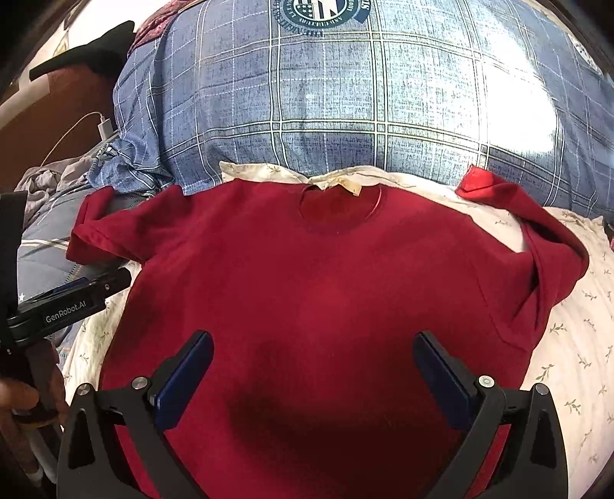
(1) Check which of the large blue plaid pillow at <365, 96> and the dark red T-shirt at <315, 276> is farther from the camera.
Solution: large blue plaid pillow
